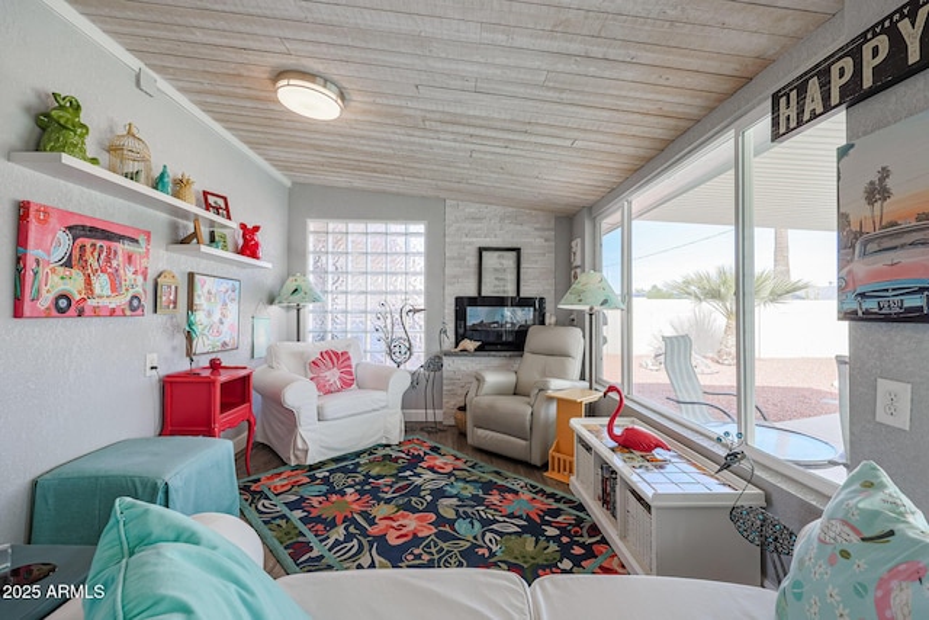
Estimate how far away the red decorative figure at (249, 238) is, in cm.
323.4
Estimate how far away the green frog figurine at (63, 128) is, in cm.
169.1
